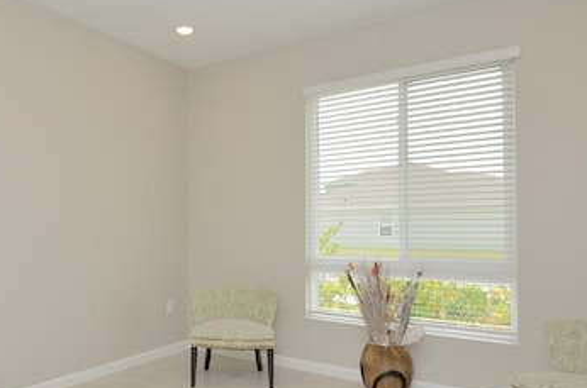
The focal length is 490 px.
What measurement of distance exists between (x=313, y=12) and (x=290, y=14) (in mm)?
158

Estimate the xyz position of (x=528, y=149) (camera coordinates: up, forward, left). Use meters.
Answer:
(0.28, 3.48, -1.44)

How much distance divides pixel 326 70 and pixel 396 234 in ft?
4.69

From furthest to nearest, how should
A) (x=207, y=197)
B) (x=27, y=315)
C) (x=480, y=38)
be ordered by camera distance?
(x=207, y=197), (x=480, y=38), (x=27, y=315)

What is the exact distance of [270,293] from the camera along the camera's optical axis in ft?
13.3

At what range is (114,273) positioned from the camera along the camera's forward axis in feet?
12.6

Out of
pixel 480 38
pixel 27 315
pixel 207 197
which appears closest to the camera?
pixel 27 315

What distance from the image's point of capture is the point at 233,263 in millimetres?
4467

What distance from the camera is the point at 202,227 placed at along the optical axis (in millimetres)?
4645

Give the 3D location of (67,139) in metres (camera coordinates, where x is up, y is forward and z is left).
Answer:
(0.41, 3.41, 1.70)

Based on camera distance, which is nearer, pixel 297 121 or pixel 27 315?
pixel 27 315

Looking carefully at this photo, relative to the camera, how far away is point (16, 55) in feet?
9.95

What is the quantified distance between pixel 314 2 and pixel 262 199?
1667 mm

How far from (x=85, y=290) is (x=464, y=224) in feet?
9.17

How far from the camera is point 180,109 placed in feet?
15.3

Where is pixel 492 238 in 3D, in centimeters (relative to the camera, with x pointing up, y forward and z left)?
(-30, 360, -128)

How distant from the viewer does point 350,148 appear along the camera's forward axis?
407 centimetres

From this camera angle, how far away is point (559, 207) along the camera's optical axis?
3.40 meters

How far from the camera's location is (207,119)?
15.3ft

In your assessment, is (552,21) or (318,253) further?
(318,253)

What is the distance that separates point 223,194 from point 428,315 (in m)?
1.99

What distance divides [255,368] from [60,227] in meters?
1.99

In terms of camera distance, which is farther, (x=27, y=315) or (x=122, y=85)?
(x=122, y=85)
